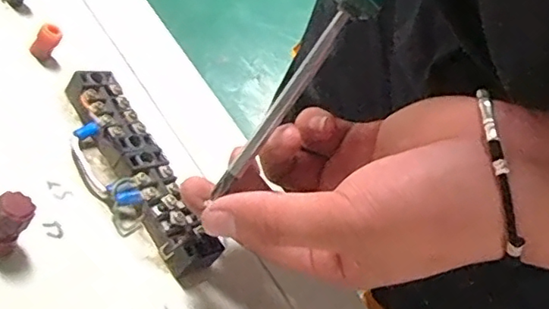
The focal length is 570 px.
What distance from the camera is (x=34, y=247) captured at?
0.230 metres

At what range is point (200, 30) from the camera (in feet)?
4.989

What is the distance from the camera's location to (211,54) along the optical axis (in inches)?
58.96

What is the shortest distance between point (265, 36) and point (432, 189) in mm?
1346

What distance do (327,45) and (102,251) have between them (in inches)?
5.20

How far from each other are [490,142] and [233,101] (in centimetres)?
125.7

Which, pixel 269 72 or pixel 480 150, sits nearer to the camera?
pixel 480 150

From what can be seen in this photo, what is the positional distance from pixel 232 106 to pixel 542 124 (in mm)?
1244

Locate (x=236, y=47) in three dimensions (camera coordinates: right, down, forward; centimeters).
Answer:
(-10.1, -28.4, 150.7)

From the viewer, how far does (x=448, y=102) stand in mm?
246

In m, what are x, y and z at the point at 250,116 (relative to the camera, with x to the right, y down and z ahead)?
(-0.060, -0.096, 1.422)

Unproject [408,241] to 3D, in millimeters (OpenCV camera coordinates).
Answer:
(50, 32, 211)

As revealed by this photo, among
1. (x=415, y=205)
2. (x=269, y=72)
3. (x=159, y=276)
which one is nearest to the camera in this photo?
(x=415, y=205)

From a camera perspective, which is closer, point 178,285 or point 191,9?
point 178,285

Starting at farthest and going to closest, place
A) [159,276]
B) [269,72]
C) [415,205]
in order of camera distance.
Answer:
[269,72], [159,276], [415,205]

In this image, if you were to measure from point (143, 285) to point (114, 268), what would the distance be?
0.015 metres

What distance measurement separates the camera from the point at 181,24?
1.529 metres

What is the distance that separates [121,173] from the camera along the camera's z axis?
0.920 ft

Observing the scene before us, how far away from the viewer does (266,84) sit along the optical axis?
146.2 cm

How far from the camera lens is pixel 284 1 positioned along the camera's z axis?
1.545 metres

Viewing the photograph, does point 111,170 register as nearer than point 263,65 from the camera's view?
Yes

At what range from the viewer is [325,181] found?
0.913 feet
